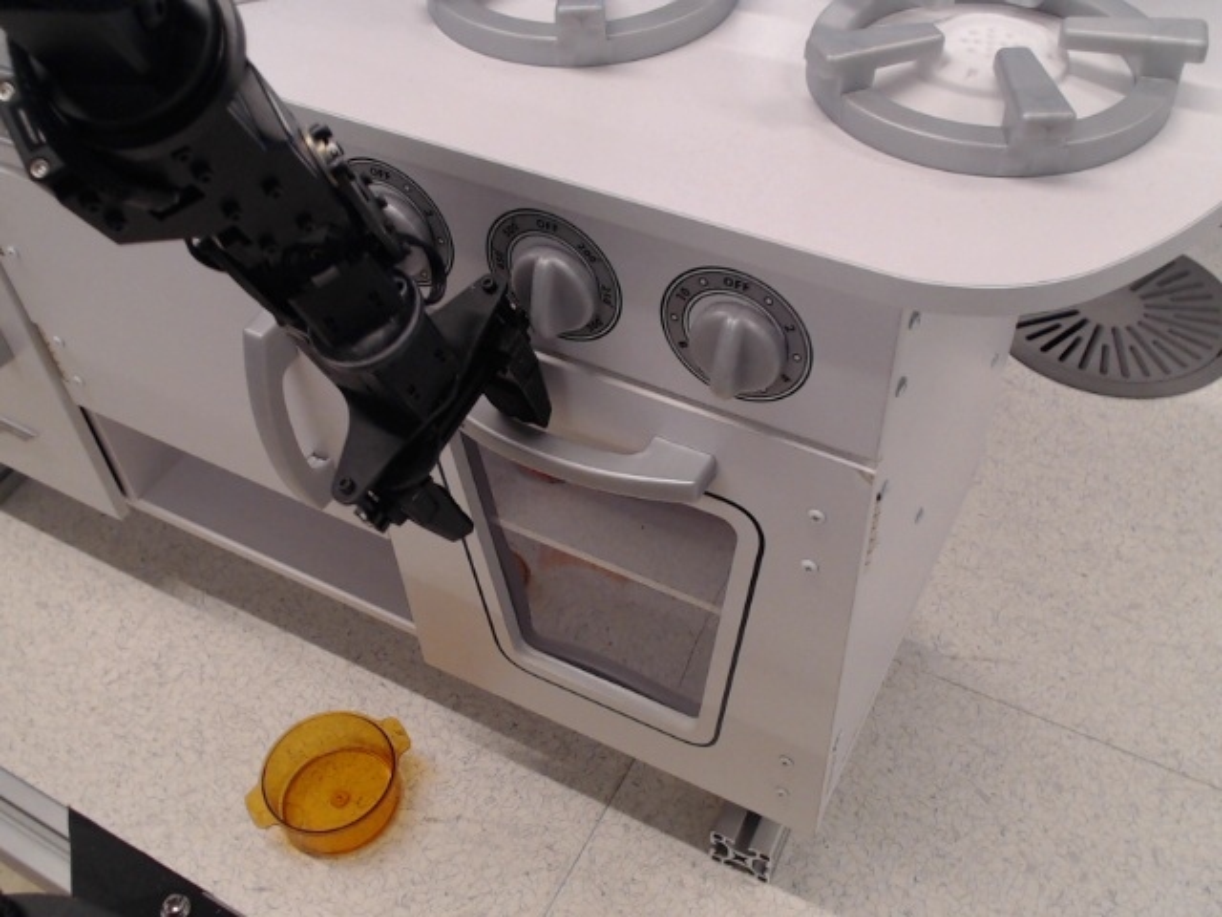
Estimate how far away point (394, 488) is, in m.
0.426
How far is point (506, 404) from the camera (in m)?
0.483
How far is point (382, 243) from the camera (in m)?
0.360
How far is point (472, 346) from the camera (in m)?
0.429
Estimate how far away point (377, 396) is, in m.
0.417
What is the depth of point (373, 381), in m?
0.401
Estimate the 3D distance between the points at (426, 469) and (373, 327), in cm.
7.7
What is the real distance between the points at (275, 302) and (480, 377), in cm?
10.3
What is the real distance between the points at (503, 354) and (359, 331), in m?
0.077
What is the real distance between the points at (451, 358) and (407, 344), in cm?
3.7
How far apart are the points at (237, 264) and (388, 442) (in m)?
0.098
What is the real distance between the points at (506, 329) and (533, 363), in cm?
1.8
